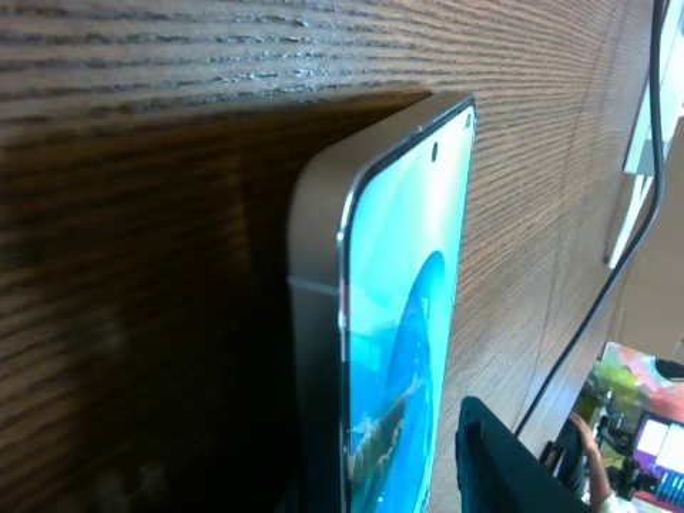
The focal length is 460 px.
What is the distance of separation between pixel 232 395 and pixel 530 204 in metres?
0.144

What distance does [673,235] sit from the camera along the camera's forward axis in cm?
67.7

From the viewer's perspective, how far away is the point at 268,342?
0.270 ft

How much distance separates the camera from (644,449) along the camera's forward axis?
6.425 ft

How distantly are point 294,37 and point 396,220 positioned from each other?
0.030 meters

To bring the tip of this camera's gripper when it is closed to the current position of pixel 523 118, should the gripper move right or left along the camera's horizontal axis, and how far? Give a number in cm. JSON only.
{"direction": "right", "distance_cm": 5.1}

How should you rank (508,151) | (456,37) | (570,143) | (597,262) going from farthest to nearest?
1. (597,262)
2. (570,143)
3. (508,151)
4. (456,37)

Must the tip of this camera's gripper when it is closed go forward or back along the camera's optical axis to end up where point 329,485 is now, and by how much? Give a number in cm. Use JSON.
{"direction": "back", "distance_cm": 2.7}

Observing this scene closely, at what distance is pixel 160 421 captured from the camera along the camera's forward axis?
0.228ft

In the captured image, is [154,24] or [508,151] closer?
[154,24]

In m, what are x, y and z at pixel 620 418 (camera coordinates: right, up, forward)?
(1.293, -0.752, 2.009)

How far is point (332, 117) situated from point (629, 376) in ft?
7.854

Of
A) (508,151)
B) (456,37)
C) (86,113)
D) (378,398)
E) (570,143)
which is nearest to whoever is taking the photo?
(86,113)

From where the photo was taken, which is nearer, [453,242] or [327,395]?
[327,395]

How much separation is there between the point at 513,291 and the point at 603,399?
2.236 m

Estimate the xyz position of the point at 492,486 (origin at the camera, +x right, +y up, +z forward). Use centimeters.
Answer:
(2.2, -3.4, 6.5)

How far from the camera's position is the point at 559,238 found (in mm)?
239

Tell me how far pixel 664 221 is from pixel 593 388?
161.4cm

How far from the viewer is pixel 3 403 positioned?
5.3cm

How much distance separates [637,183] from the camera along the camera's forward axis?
36.8 cm

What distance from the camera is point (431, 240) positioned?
0.086 m

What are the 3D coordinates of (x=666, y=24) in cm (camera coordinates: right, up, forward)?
(22.2, 16.0, 29.3)

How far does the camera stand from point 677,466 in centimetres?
188.8

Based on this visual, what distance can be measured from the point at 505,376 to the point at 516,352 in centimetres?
1.5

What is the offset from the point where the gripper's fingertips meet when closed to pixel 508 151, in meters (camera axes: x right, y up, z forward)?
(0.045, 0.068, 0.050)

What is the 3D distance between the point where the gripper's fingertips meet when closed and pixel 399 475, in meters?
0.012

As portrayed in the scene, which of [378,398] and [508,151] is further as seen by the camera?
[508,151]
